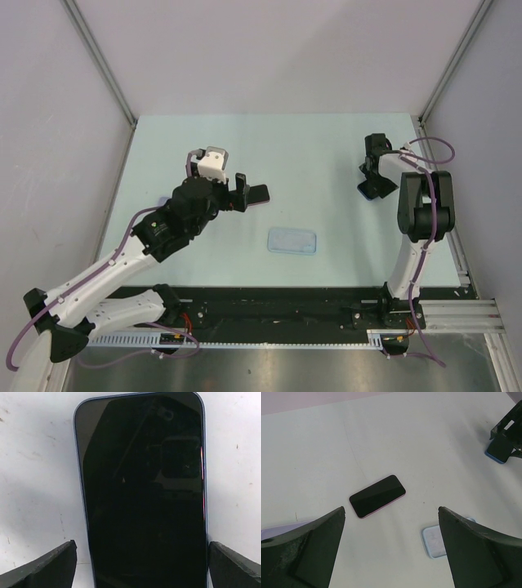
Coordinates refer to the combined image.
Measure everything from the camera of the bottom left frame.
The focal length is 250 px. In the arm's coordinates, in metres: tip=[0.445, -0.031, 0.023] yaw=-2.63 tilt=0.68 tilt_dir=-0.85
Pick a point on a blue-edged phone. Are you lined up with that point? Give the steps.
Blue-edged phone: at (141, 506)
Spot straight below the gripper: (142, 547)
Offset right in the image ≈ 0.000 m
Offset up in the image ≈ 0.025 m
Image right, in the arm's axes = (cos(yaw), sin(yaw)) = (cos(-2.63), sin(-2.63)) = (-0.872, -0.490)
Image up, in the arm's axes = (-sin(yaw), cos(yaw)) = (0.490, -0.872)
Move = offset right × image right + offset up × image up = 0.000 × (-0.872, -0.490) + 0.025 × (0.490, -0.872) = (0.012, -0.022) m
Goal = tip + move = (0.445, -0.031) + (0.012, -0.022) = (0.457, -0.053) m
Distance to move = √(0.012² + (-0.022)²) = 0.025 m
Lined up (within 0.02 m)? 0.025 ≥ 0.02, so no
